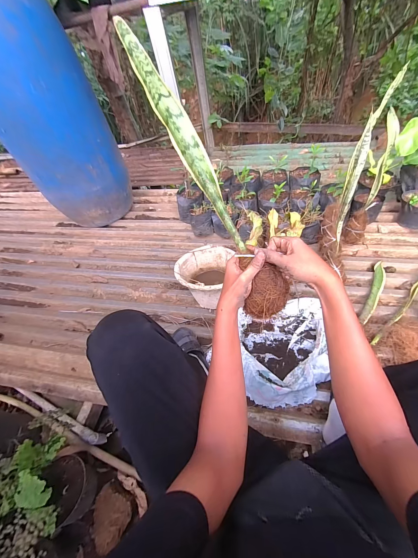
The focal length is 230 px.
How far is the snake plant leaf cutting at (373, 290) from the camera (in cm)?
90.6
